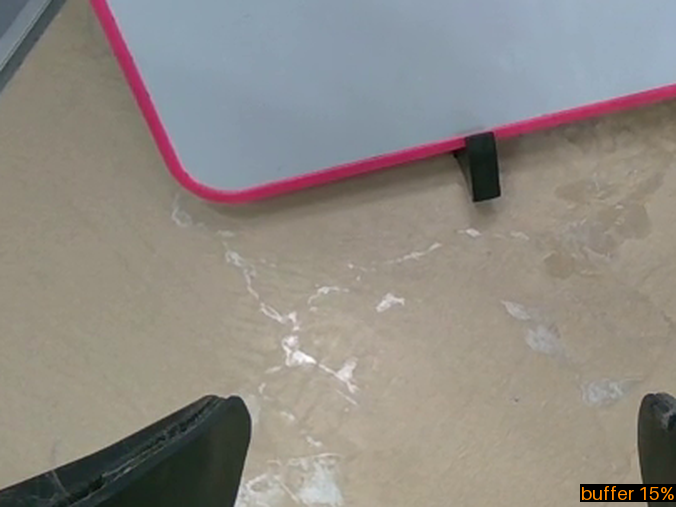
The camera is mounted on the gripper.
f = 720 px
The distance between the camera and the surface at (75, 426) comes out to 34.5cm.
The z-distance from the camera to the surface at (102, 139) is 37.6cm.
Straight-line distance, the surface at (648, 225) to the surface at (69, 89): 29.1cm.
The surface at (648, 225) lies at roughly 32.6cm from the camera.
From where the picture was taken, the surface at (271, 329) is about 34.2cm away.
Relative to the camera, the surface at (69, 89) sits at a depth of 38.5cm.
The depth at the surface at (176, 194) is 36.4cm.
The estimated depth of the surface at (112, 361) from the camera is 35.0cm.
